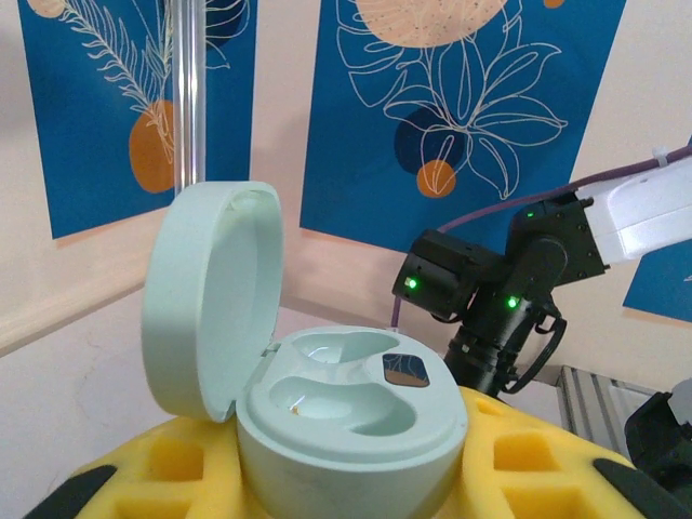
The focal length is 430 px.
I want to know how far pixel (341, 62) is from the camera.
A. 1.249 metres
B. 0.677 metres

B

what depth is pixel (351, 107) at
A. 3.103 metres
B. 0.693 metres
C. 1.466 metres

B

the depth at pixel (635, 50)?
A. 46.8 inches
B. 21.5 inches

B

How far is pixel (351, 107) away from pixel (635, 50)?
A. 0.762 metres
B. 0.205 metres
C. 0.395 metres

C

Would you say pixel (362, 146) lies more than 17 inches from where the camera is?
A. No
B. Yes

B

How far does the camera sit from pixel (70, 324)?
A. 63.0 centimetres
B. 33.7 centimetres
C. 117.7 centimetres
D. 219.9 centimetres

A

